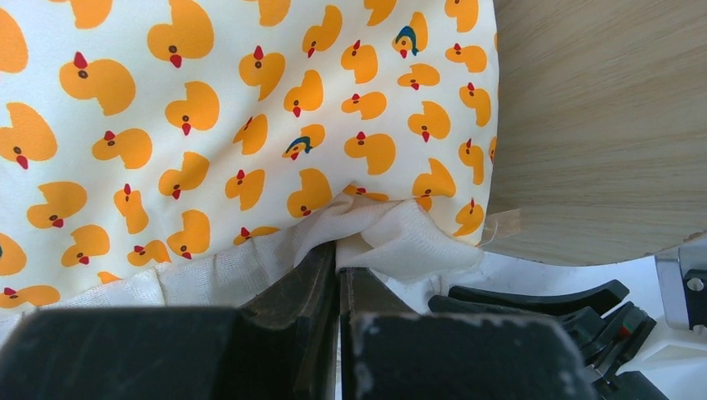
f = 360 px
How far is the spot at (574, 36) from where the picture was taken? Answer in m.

0.139 m, roughly.

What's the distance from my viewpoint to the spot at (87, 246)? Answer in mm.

I'd say 125 mm.

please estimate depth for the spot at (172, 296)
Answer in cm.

The depth is 14.1 cm.

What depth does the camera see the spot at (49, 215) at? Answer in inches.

The camera is 4.4 in from the spot at (49, 215).

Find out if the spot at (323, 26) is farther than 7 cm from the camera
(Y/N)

Y

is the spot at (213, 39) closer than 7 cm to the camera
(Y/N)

N

